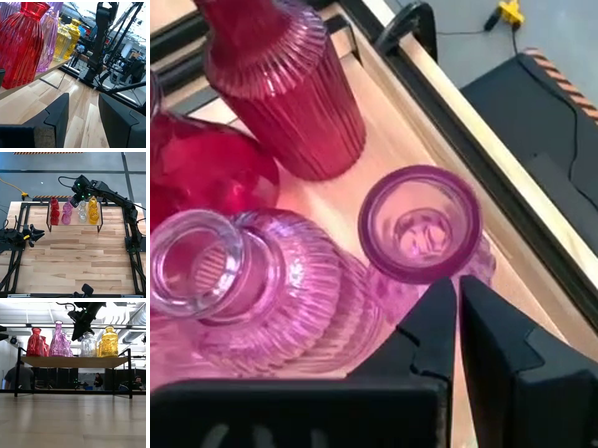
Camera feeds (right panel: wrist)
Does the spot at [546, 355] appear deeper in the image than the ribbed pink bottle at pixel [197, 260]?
no
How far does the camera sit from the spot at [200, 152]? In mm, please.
about 206 mm
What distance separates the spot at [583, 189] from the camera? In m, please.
about 1.196 m
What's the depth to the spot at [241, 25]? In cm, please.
about 16.3 cm
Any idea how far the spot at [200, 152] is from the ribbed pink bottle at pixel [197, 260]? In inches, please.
about 4.1 in
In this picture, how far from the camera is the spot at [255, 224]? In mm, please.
about 141 mm
